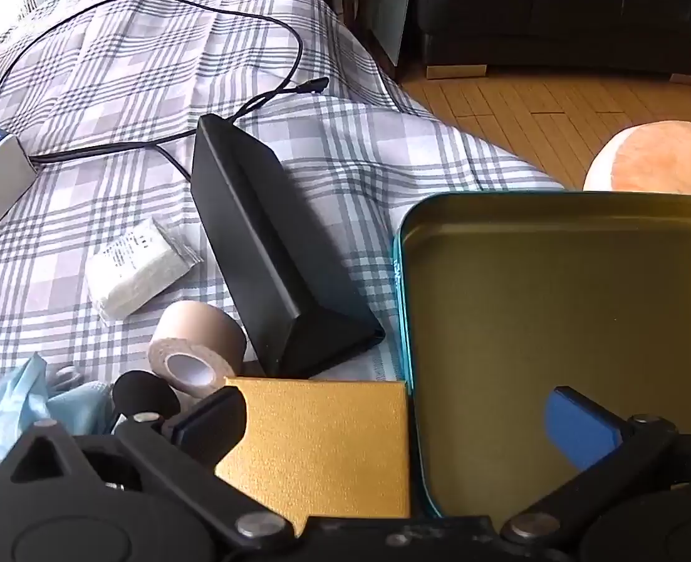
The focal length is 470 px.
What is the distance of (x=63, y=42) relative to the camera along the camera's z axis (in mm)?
484

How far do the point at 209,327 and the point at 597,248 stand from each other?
25.4 centimetres

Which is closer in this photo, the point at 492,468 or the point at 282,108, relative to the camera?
the point at 492,468

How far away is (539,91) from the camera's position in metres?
1.024

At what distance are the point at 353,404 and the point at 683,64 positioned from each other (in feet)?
4.670

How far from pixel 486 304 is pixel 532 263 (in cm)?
4.7

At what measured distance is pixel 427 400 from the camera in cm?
24.0

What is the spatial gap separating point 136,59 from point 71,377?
37.9cm

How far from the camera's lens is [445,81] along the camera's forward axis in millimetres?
1053

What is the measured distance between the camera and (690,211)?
0.960 ft

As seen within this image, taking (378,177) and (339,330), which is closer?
(339,330)

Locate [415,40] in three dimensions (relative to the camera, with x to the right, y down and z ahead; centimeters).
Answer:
(15.2, -56.4, 99.0)

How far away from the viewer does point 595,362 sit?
247mm

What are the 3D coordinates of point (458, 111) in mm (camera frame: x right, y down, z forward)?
(247, -380, 985)

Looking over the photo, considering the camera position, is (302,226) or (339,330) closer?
(339,330)

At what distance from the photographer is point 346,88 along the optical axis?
1.424 feet

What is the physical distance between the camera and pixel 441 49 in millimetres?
977

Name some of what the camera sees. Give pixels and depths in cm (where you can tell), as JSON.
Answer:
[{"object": "black cable", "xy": [294, 32]}, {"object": "black wedge-shaped case", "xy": [269, 245], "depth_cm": 21.5}, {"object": "beige bandage roll", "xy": [195, 345], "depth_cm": 20.7}, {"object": "white gauze pack", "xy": [137, 267], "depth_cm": 25.8}, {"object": "gold box", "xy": [320, 446], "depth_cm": 19.1}, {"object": "blue face mask", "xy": [13, 415], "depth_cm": 18.1}]
